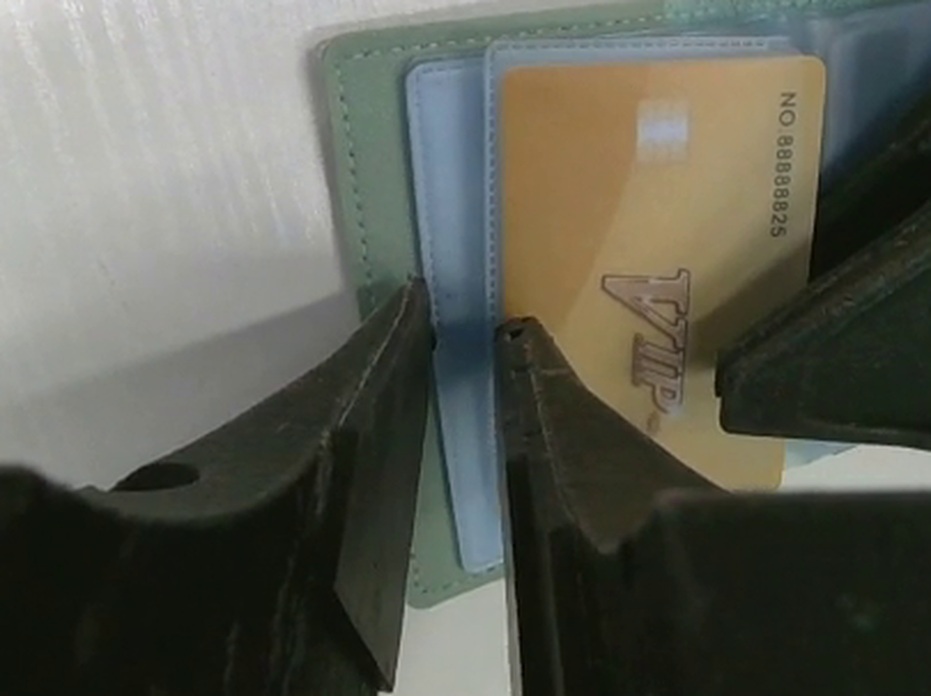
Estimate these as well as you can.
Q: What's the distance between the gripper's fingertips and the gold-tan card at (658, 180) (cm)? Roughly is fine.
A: 4 cm
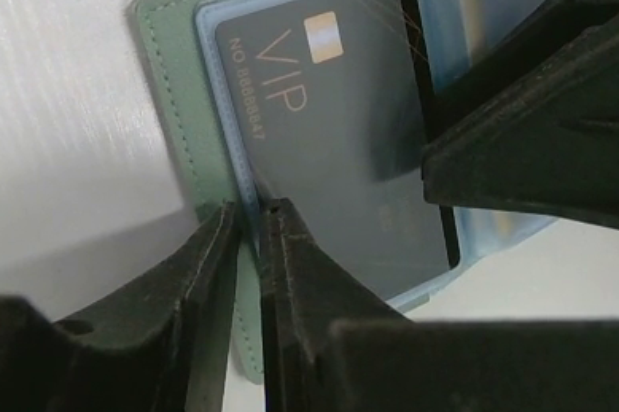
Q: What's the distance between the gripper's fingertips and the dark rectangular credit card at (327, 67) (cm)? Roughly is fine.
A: 4 cm
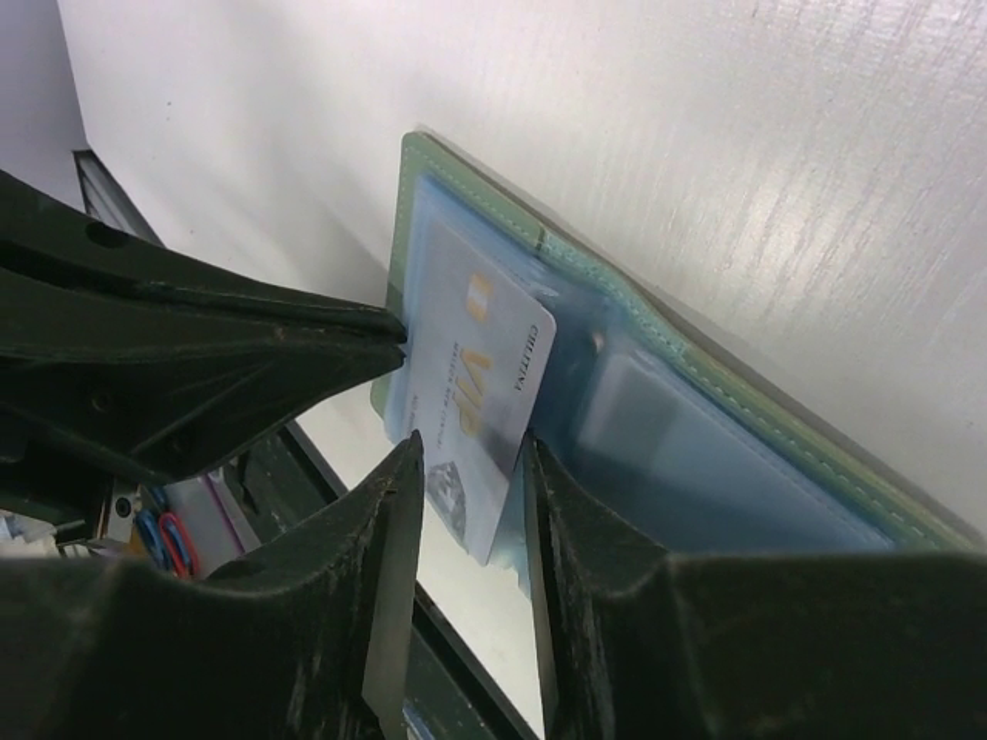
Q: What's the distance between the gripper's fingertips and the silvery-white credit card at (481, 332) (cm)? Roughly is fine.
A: 3 cm
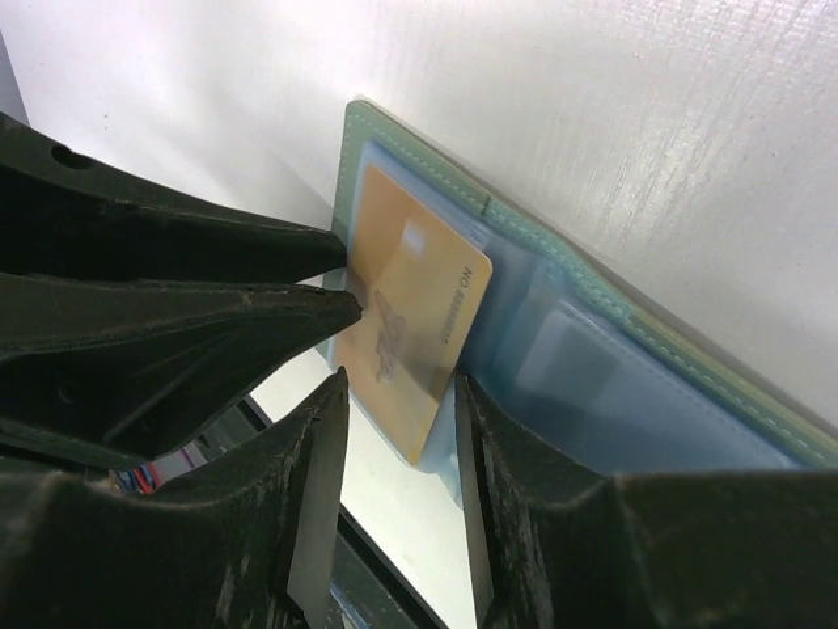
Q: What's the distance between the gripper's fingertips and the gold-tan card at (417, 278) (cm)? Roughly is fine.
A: 3 cm
